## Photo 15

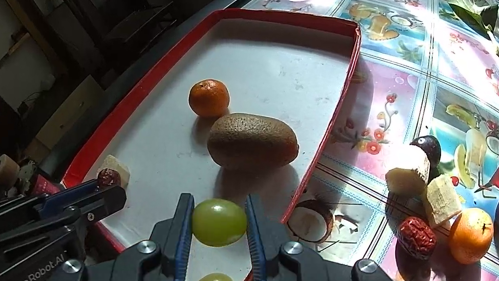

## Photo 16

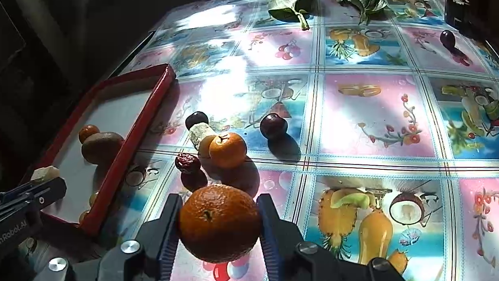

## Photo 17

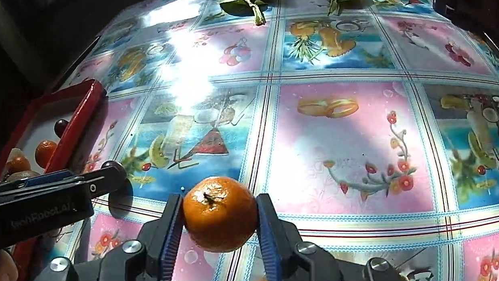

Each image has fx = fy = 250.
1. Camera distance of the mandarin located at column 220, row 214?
10.2 centimetres
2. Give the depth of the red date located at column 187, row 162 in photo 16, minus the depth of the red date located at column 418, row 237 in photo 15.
14.3 centimetres
